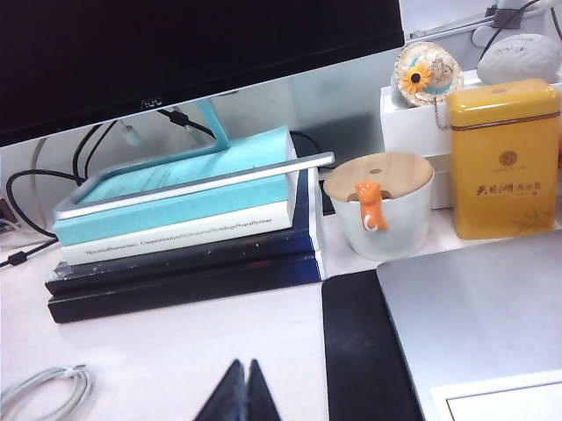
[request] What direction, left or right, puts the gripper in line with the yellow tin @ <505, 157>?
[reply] right
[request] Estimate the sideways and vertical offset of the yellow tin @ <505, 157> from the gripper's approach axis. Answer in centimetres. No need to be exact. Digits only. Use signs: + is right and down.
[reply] (19, 6)
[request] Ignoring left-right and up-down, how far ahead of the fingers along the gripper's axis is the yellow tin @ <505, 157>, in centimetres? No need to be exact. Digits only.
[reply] 26
